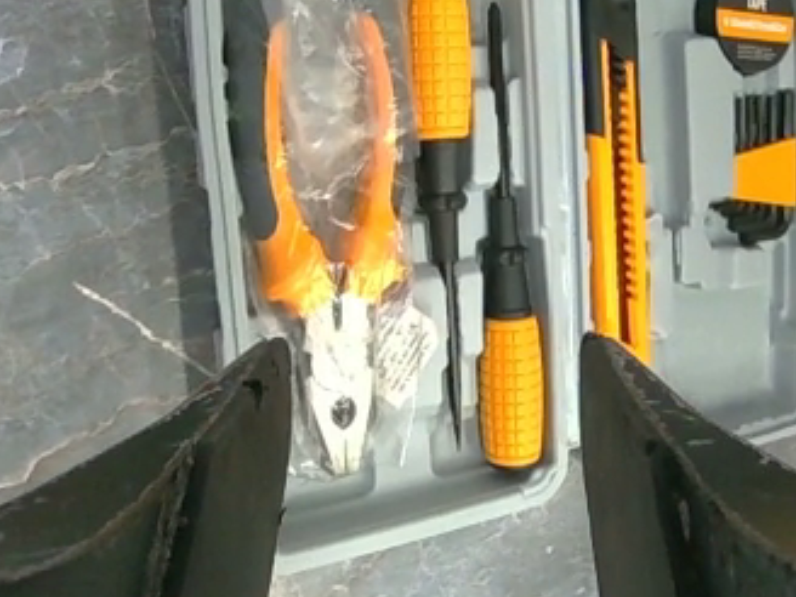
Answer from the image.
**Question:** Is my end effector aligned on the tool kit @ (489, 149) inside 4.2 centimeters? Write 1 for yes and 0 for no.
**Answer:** 0

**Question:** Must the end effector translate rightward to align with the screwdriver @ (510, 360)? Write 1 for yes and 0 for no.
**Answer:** 1

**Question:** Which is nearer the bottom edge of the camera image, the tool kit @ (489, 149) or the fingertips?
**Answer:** The fingertips are closer to the bottom edge than the tool kit @ (489, 149).

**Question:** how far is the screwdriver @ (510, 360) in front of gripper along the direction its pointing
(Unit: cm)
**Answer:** About 10 centimeters, forward only.

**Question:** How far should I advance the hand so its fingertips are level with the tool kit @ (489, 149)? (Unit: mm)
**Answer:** Still 152 millimeters.

